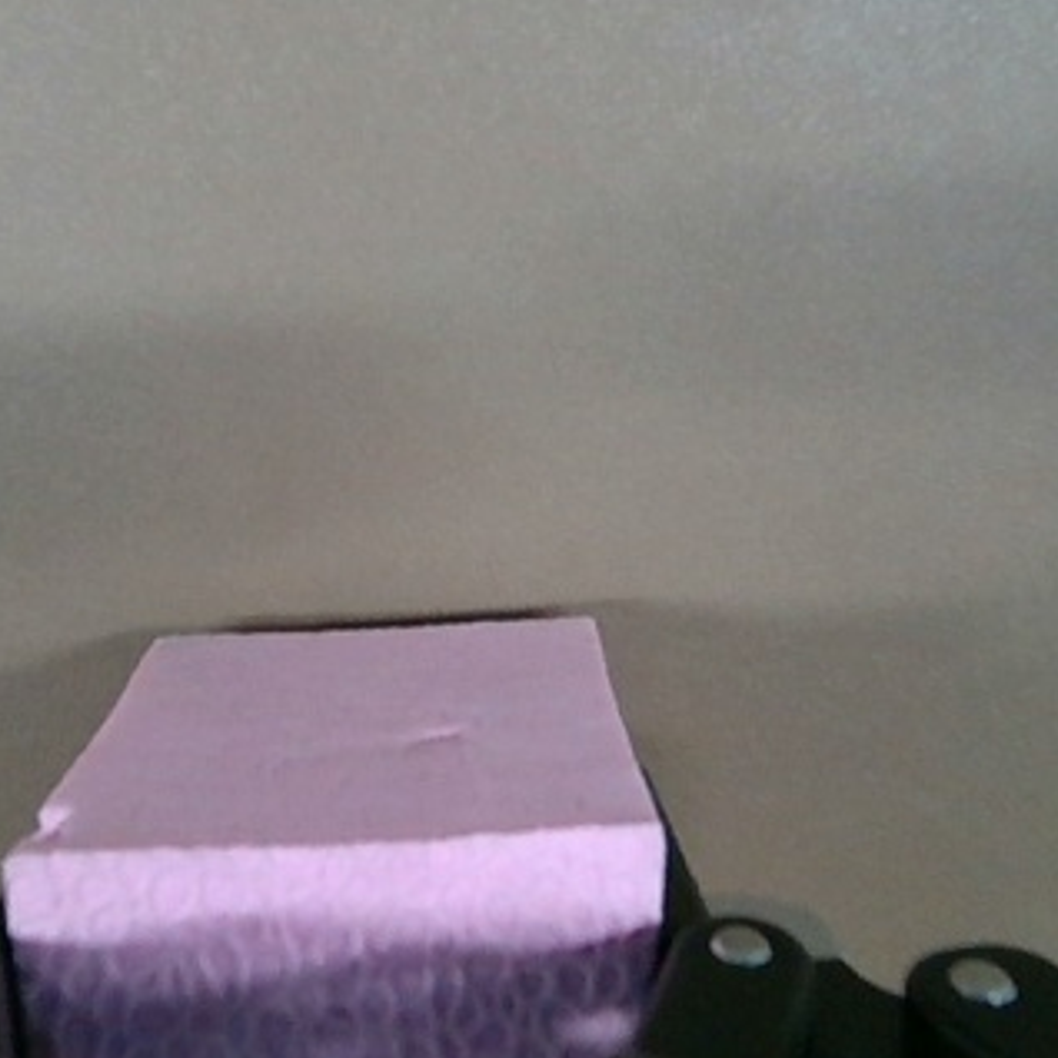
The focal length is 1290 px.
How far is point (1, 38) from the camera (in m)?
0.175
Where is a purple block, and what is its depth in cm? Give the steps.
Position in the image: (331, 893)
Opposite edges: (4, 880), (660, 880)
Size in the image = 660 - 4 = 656 px
True size ≈ 5.9 cm
Distance = focal length * true size / size in the image = 1290 * 5.9 / 656 = 11.6 cm
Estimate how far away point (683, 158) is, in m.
0.177
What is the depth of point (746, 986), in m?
0.107
